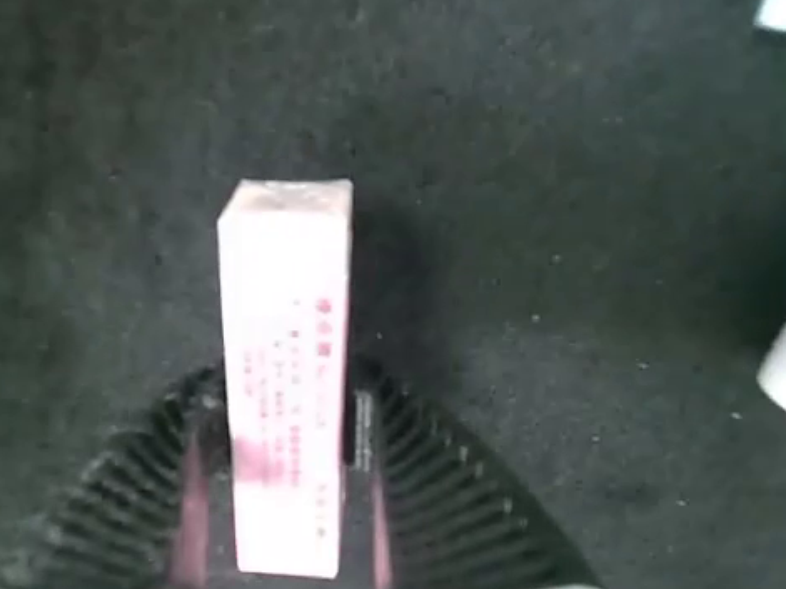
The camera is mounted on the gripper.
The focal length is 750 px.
> need width of the pink eraser
~1.8 cm
> How far away does the pink eraser sit from the point where this was shot?
~10.0 cm
